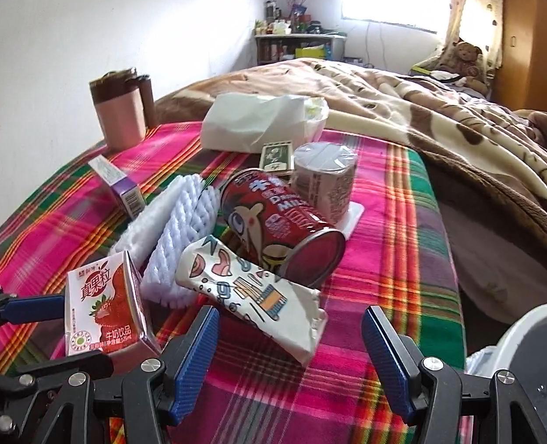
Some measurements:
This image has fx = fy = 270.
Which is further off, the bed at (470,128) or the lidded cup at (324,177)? the bed
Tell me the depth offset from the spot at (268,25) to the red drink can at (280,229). -181.8 cm
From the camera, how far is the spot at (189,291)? 15.3 cm
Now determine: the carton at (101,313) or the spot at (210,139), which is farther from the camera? the spot at (210,139)
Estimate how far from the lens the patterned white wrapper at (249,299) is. 12.3 cm
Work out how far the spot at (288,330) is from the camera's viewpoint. 11.7 cm
